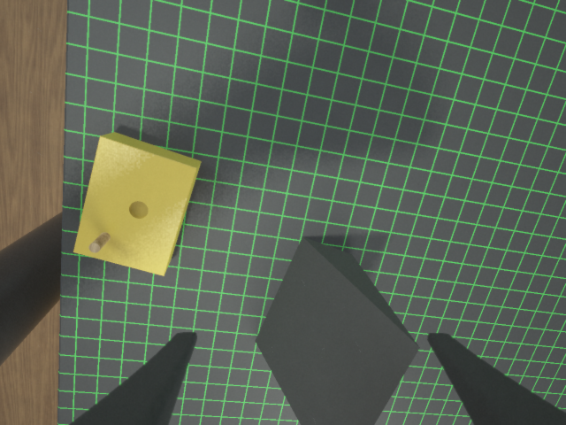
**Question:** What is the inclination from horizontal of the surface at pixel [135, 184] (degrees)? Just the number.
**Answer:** 0

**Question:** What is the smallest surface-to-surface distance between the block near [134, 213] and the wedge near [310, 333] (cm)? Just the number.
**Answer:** 9.8

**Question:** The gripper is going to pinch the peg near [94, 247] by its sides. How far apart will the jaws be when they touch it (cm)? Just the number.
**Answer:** 0.7

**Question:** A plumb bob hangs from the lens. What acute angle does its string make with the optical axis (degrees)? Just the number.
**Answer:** 19

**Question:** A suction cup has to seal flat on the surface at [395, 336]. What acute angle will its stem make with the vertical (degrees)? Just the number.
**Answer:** 69

